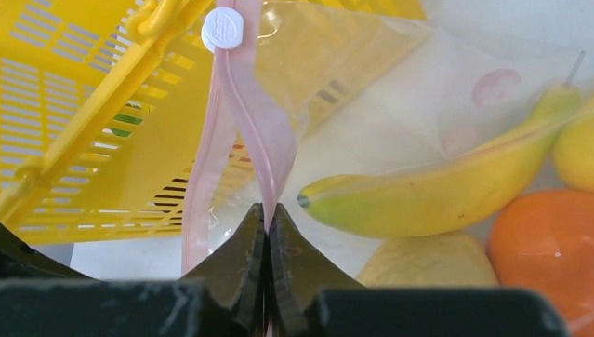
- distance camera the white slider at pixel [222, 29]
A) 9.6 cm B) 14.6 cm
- B
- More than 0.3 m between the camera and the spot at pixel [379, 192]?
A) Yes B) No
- B
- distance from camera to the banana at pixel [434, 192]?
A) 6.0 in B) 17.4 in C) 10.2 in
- C
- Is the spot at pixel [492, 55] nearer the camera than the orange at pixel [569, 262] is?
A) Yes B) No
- B
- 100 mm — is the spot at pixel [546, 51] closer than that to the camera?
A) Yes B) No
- B
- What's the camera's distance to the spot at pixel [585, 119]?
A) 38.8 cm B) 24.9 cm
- B
